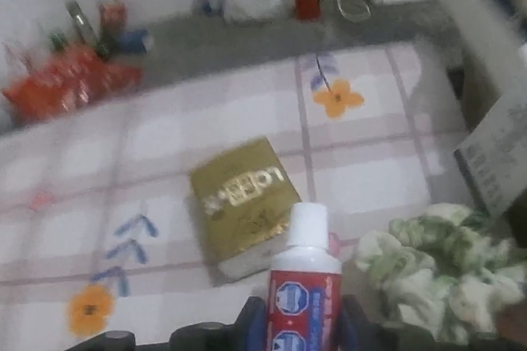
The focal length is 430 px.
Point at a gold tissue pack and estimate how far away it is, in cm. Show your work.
Location: (243, 190)
Edges: (205, 226), (295, 189)
Size in pixels = √((295 - 205)² + (226 - 189)²) = 97 px
Real size ≈ 5.0 cm
Distance = focal length × real size / size in pixels = 430 × 5.0 / 97 = 22.2 cm
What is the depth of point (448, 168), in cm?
23.3
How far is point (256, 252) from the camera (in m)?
0.21
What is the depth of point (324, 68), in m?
0.30
